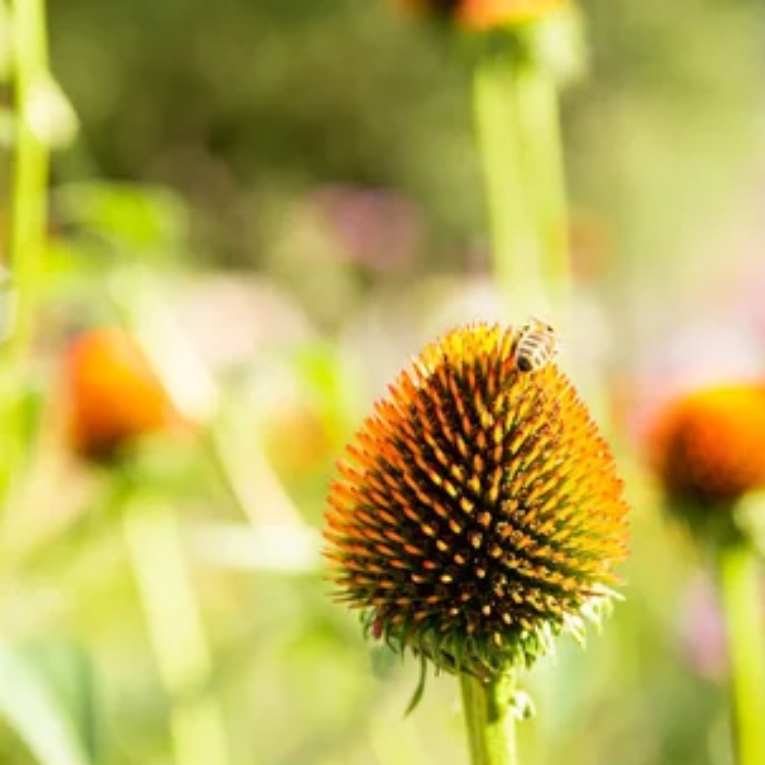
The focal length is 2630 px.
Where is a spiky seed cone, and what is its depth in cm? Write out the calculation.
Position in the image: (475, 508)
Opposite edges: (463, 670), (491, 326)
Size in pixels = √((491 − 463)² + (670 − 326)²) = 345 px
Physical size ≈ 3.9 cm
Depth = focal length × physical size / size in pixels = 2630 × 3.9 / 345 = 29.7 cm
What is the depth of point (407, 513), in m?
0.298
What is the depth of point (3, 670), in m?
0.360
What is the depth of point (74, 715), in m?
0.357
